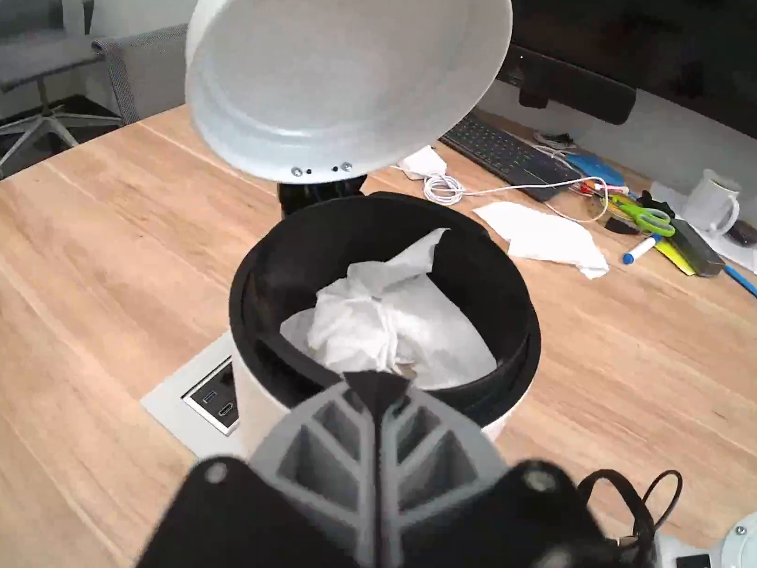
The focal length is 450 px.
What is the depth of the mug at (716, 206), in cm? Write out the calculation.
Real size ≈ 9.8 cm
Edge pixels: (691, 193), (737, 217)
Size in pixels = sqrt((737 - 691)^2 + (217 - 193)^2) = 52 px
Distance from the camera = focal length * real size / size in pixels = 450 * 9.8 / 52 = 84.8 cm
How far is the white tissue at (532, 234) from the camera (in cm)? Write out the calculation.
Real size ≈ 18.7 cm
Edge pixels: (485, 221), (603, 256)
Size in pixels = sqrt((603 - 485)^2 + (256 - 221)^2) = 123 px
Distance from the camera = focal length * real size / size in pixels = 450 * 18.7 / 123 = 68.4 cm
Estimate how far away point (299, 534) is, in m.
0.064
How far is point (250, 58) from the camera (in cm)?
23.4
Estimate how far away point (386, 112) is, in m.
0.309
